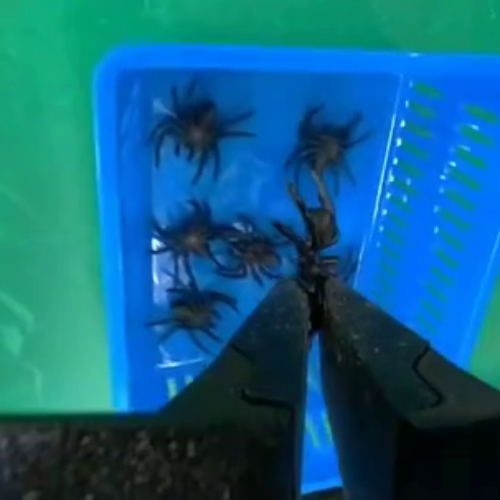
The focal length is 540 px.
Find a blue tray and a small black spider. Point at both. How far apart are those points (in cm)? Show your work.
Blue tray: at (451, 109), depth: about 16.5 cm
Small black spider: at (253, 246), depth: about 19.6 cm
Difference in the image plane: about 7.6 cm
Depth difference = 19.6 - 16.5 = 3.1 cm
Total distance = sqrt(difference in the image plane^2 + depth difference^2) = sqrt(7.6^2 + 3.1^2) = 8.2 cm
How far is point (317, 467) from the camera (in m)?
0.191
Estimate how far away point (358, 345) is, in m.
0.076
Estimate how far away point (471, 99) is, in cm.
15.7
